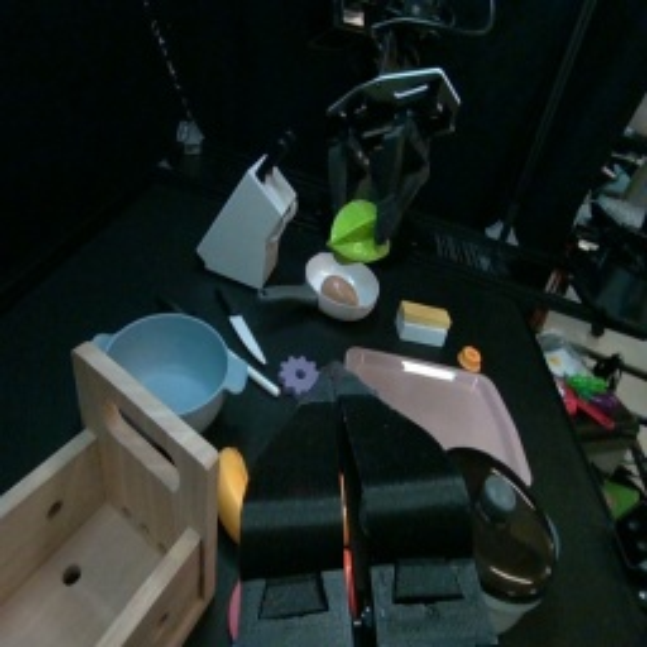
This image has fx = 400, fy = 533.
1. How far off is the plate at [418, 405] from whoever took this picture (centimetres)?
53.9 cm
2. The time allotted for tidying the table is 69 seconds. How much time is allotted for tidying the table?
69 seconds
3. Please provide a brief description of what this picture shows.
A black gripper is positioned over a dark table holding kitchen items, including a blue pot, a small pan, a knife block, a pink tray and a wooden box, with another robotic gripper holding a green object in the background.
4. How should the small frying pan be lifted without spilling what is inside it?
Grasp it firmly by its dark handle and keep it level while lifting.
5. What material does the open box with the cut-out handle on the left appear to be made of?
Light-coloured wood
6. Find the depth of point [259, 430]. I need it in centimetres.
46.0 cm
